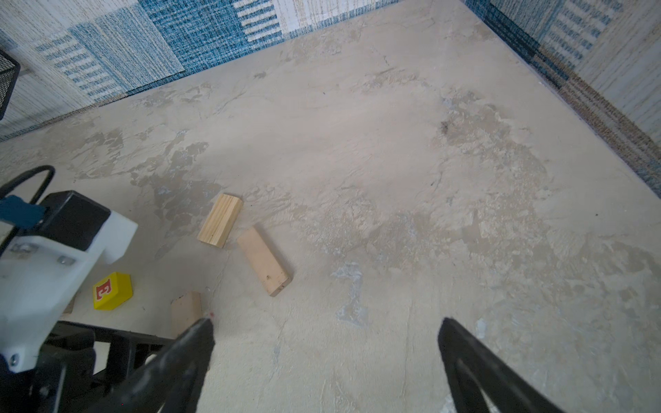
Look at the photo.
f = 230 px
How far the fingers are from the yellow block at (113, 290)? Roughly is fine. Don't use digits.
two hundred ninety-two millimetres

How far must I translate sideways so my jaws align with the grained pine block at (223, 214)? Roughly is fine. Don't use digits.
one hundred twenty-three millimetres left

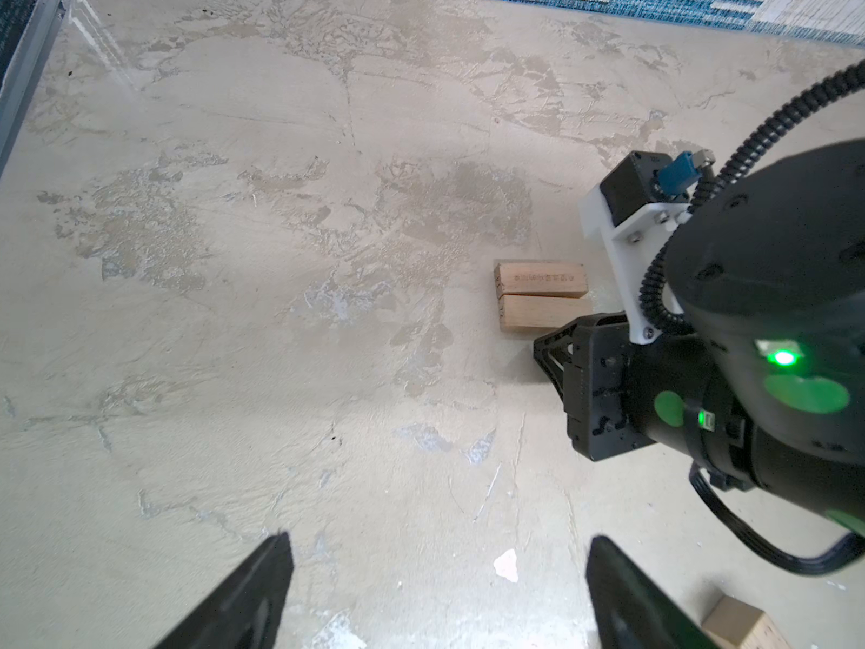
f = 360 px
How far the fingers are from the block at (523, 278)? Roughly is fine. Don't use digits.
two hundred twenty-nine millimetres

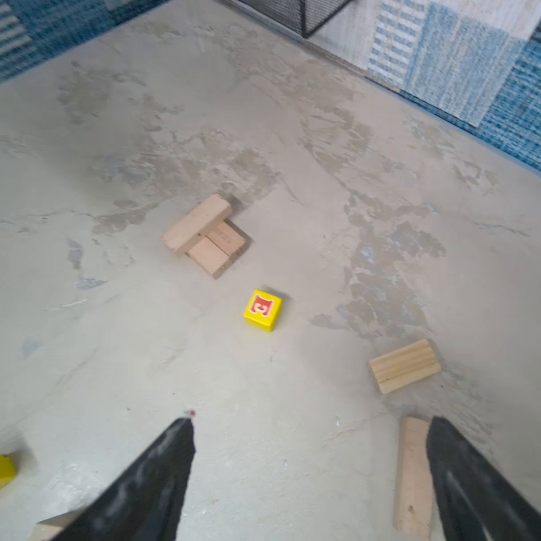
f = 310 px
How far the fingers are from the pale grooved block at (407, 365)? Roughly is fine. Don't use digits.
two hundred seven millimetres

